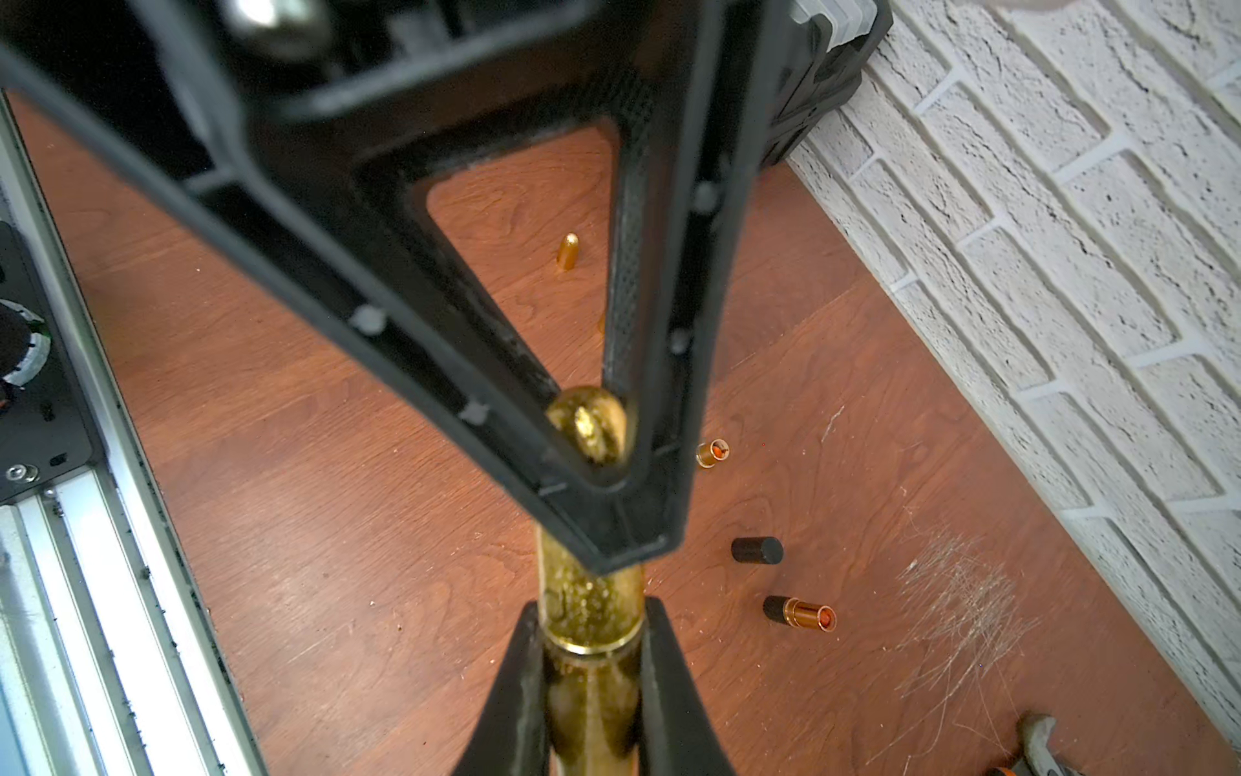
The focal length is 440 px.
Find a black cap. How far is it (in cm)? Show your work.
Location: (752, 548)
Endpoints: (731, 550), (783, 550)
Span in the image = 783 - 731 = 52 px
Physical span ≈ 4.5 cm
Distance from the camera = focal length · physical span / span in the image = 440 · 4.5 / 52 = 38.1 cm
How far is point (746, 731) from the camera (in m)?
0.349
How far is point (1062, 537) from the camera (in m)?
0.478
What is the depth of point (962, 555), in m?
0.442
